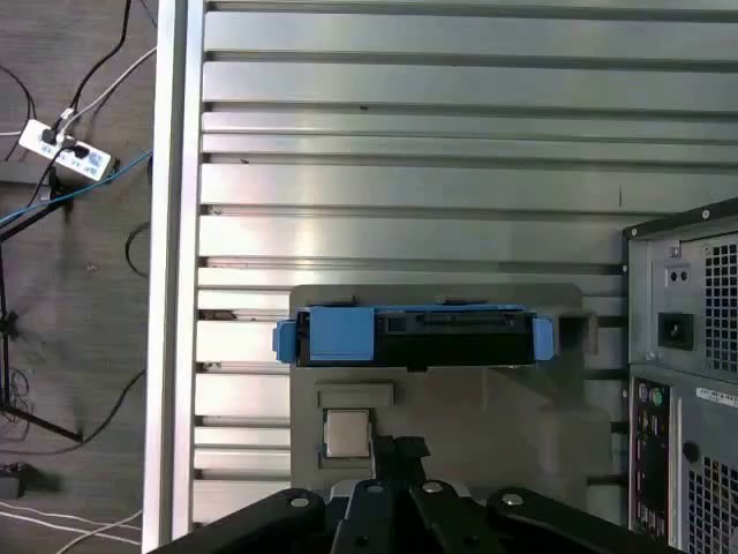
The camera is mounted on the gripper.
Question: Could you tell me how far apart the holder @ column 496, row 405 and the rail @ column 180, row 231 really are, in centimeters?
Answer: Roughly 27.1 centimeters in a straight line.

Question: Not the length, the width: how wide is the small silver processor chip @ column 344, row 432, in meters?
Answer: Maybe 0.033 meters.

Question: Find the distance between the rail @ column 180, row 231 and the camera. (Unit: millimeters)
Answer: 349 millimeters, roughly.

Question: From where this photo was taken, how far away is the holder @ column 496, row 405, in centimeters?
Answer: Estimated at 33.5 centimeters.

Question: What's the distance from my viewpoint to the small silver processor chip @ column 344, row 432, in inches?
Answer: Depth: 12.8 inches.

